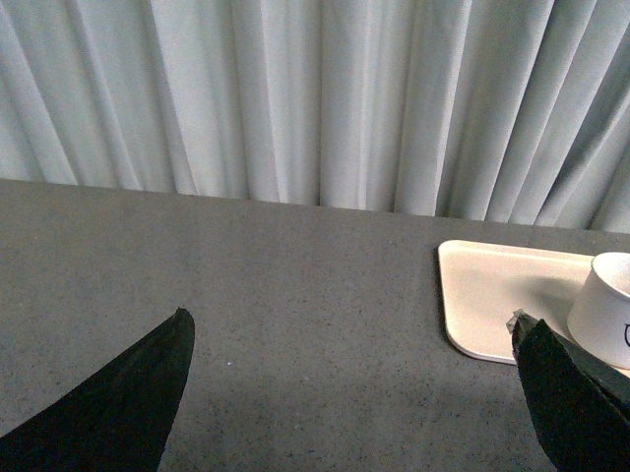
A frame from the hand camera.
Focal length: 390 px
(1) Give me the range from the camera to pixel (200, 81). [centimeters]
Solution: ~61.9 centimetres
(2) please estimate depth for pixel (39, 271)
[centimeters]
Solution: ~52.1 centimetres
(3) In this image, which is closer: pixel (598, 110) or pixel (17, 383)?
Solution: pixel (17, 383)
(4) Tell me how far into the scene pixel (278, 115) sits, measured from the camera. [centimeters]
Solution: ~62.3 centimetres
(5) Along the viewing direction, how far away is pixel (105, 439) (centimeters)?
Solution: ~6.6 centimetres
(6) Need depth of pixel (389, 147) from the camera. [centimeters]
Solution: ~65.4 centimetres
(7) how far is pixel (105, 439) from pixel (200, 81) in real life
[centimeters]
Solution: ~64.0 centimetres
